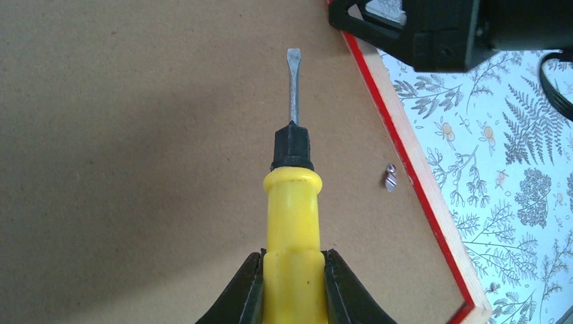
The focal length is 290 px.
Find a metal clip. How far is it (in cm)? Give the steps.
Pixel: (390, 182)
Edges: (390, 163), (390, 192)
Apparent span = 192 − 163 = 29 px
Physical span ≈ 2.1 cm
Depth = focal length × physical span ÷ apparent span = 290 × 2.1 ÷ 29 = 21.0 cm
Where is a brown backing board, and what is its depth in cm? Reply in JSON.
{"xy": [144, 88], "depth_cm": 15.6}
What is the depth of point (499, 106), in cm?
29.3
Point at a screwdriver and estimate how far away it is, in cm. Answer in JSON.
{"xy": [293, 261], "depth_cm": 7.8}
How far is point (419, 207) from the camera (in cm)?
23.0
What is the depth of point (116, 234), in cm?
14.5
